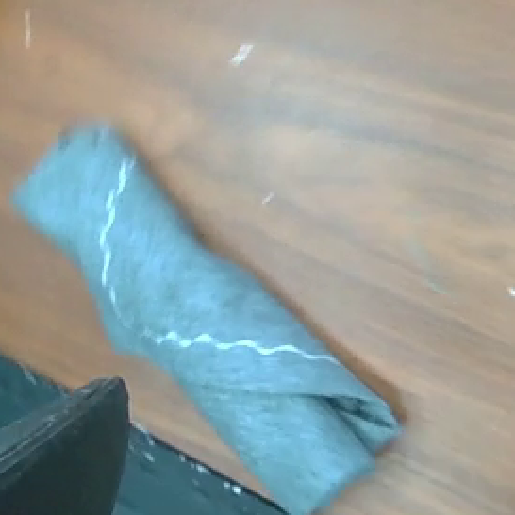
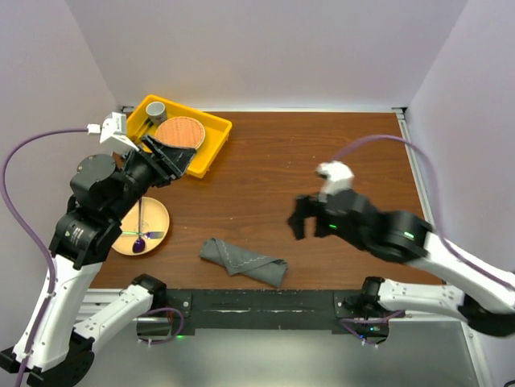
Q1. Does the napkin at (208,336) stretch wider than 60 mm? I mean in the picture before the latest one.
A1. yes

